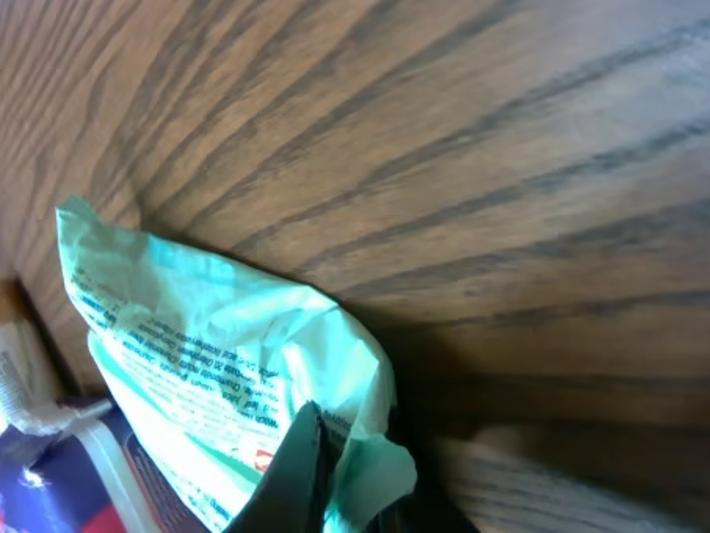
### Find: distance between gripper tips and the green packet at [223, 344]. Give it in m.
0.03 meters away.

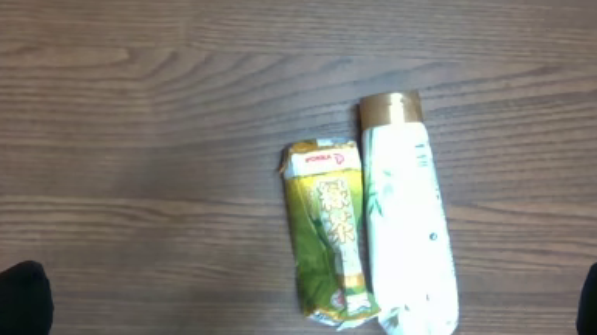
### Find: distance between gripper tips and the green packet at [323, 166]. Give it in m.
0.28 meters away.

